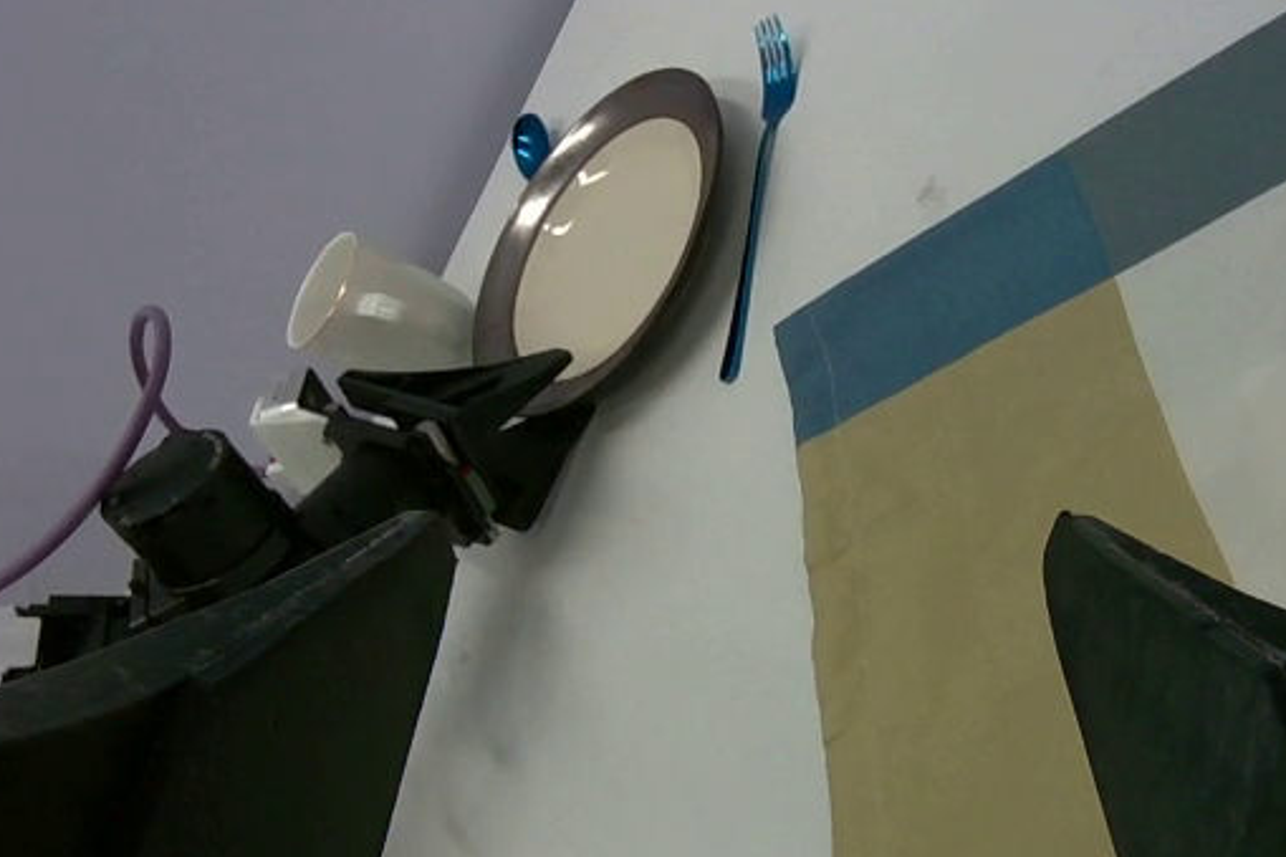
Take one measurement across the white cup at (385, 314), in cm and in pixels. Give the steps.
Physical size ≈ 11.9 cm
Opposite edges: (304, 283), (471, 347)
Size in the image = √((471 - 304)² + (347 - 283)²) = 179 px
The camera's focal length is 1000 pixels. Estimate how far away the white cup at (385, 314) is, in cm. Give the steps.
Distance = focal length · physical size / size in the image = 1000 · 11.9 / 179 = 66.5 cm
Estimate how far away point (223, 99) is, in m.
0.72
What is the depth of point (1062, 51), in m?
0.41
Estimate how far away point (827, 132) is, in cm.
50.4
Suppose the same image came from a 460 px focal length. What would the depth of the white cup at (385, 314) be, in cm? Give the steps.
Distance = focal length · physical size / size in the image = 460 · 11.9 / 179 = 30.6 cm
